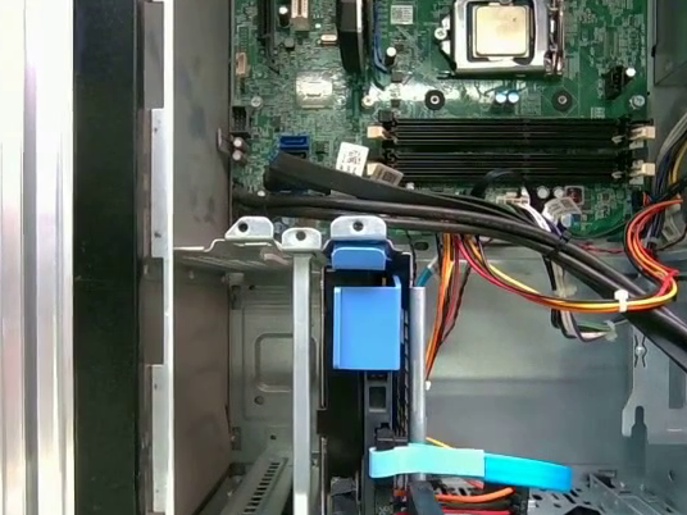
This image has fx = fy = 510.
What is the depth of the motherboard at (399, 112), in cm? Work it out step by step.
True size ~ 24.2 cm
Edges: (232, 112), (646, 112)
Size in pixels = 646 - 232 = 414 px
Depth = focal length * true size / size in pixels = 510 * 24.2 / 414 = 29.8 cm
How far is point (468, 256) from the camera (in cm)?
23.9
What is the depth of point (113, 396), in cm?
14.4
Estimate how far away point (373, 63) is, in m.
0.294
